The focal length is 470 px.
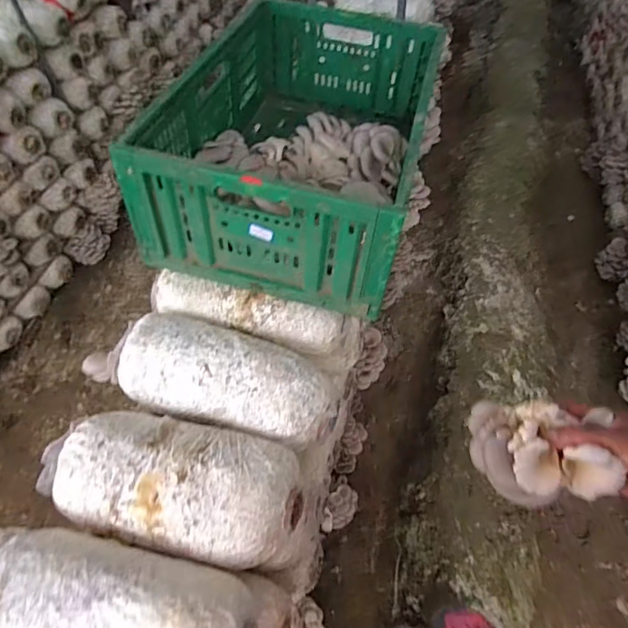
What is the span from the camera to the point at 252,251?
0.717 metres

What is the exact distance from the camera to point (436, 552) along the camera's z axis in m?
1.196

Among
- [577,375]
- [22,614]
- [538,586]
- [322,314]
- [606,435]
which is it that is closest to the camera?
[606,435]

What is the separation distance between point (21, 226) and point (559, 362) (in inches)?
77.58

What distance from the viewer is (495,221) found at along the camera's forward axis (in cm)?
186.6

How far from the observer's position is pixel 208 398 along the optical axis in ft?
2.261

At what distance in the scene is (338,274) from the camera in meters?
0.695

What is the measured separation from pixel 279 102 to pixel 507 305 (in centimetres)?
102.7

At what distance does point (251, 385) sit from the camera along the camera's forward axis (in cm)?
67.7

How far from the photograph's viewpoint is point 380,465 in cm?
145.7

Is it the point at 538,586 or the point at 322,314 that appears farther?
the point at 538,586

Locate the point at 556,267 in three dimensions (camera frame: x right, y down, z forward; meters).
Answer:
(1.047, -0.201, 2.018)

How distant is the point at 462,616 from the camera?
689mm

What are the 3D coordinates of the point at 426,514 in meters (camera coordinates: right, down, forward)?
(0.301, 0.534, 1.259)

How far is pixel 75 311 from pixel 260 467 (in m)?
1.625

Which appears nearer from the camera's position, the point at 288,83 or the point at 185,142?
the point at 185,142

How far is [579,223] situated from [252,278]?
72.65 inches

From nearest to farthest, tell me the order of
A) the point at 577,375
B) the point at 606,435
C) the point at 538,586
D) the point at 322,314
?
the point at 606,435 < the point at 322,314 < the point at 538,586 < the point at 577,375

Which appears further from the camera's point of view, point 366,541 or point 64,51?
point 64,51

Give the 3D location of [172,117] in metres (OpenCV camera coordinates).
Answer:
(-0.218, -0.304, 0.728)

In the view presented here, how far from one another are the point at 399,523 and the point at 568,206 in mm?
1587

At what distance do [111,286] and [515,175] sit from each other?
183.5 cm

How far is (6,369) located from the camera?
1.725m
